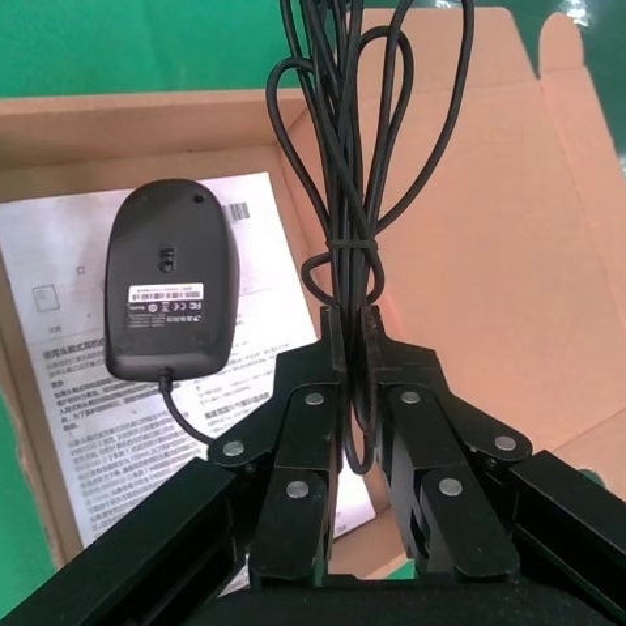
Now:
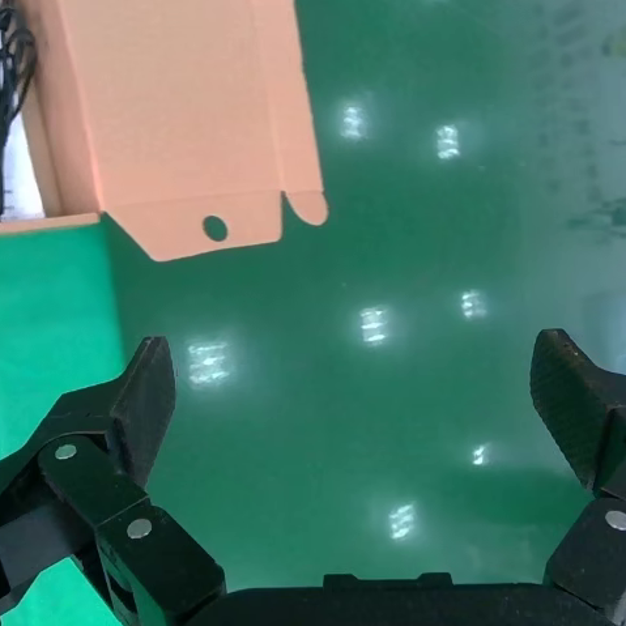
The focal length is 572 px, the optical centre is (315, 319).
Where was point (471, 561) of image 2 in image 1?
out of view
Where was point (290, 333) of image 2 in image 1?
out of view
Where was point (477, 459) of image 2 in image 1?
out of view
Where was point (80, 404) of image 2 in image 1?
on the gripper
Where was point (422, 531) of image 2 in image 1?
out of view
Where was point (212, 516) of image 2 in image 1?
out of view
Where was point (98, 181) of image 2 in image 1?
hidden
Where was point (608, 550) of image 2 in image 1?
on the gripper
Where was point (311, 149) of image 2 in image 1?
out of view
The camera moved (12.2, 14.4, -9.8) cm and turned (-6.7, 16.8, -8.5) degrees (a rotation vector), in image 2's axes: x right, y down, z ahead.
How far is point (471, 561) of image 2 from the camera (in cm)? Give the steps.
In image 1: out of view, so can't triangulate
Depth: about 95.8 cm
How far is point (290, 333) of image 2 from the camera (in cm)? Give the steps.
In image 1: out of view, so can't triangulate
Depth: about 64.1 cm
